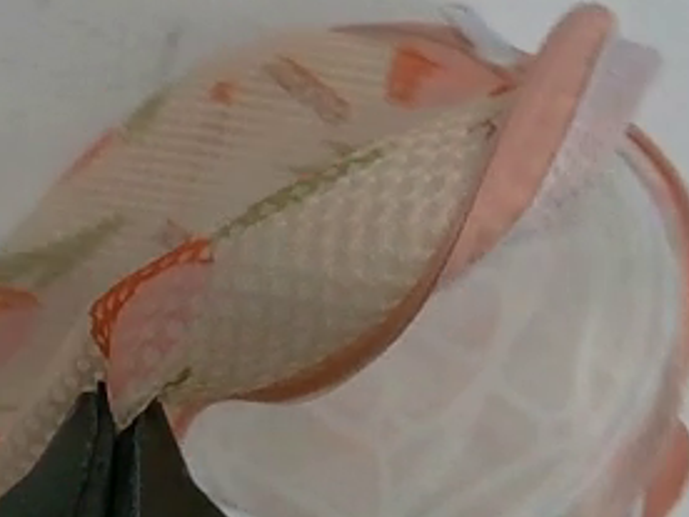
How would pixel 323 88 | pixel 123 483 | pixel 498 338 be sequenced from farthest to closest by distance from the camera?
pixel 498 338
pixel 323 88
pixel 123 483

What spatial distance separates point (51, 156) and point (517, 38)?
15.6 centimetres

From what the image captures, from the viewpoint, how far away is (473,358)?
11.65 inches

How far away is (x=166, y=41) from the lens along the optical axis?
25.0 centimetres

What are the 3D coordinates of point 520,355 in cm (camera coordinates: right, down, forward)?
(5.1, 2.9, 30.5)

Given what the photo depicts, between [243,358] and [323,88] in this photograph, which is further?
[323,88]

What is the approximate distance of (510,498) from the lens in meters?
0.31

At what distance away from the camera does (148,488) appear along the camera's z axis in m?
0.10

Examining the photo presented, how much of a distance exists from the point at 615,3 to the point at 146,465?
0.28 m

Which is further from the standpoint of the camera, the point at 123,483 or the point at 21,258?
the point at 21,258

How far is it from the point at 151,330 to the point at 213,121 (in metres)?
0.11

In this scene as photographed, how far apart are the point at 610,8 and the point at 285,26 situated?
124mm

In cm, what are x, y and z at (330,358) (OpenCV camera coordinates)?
(-0.2, 1.6, 15.7)

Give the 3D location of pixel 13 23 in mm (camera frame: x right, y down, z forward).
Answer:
(-79, -57, 227)

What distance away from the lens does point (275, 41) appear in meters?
0.27

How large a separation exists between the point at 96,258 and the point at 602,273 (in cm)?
17.0

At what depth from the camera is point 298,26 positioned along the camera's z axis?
27.3 cm

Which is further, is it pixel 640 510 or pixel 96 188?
pixel 640 510

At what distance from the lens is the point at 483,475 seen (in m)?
0.30

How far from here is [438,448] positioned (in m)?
0.29

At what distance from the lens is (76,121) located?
23.7 centimetres

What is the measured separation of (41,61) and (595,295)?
0.606 ft

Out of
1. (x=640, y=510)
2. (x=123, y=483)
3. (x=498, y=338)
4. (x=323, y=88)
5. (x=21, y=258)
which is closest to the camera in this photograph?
(x=123, y=483)
